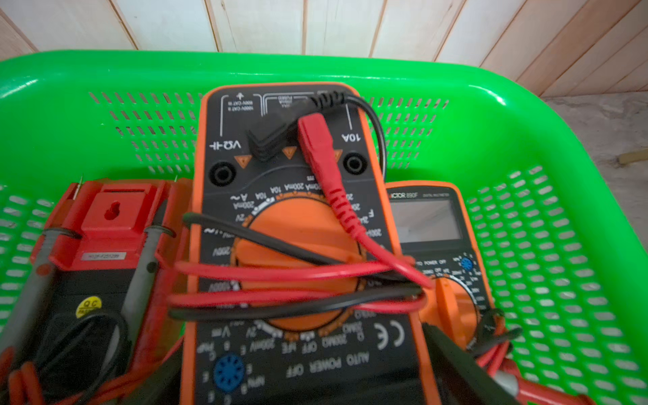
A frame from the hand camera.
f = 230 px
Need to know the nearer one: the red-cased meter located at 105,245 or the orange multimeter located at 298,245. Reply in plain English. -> Between the red-cased meter located at 105,245 and the orange multimeter located at 298,245, the one more in the foreground is the orange multimeter.
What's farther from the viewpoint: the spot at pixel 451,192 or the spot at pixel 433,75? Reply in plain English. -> Looking at the spot at pixel 451,192 and the spot at pixel 433,75, the one further back is the spot at pixel 451,192.
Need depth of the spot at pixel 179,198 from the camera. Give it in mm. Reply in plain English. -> The estimated depth of the spot at pixel 179,198 from the camera is 157 mm.
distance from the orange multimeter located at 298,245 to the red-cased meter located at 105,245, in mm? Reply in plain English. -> Going straight from the orange multimeter located at 298,245 to the red-cased meter located at 105,245 covers 145 mm.
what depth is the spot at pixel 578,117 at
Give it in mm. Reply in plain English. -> The spot at pixel 578,117 sits 307 mm from the camera.
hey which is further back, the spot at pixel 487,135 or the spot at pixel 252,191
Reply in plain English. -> Between the spot at pixel 487,135 and the spot at pixel 252,191, the one lying at greater depth is the spot at pixel 487,135.
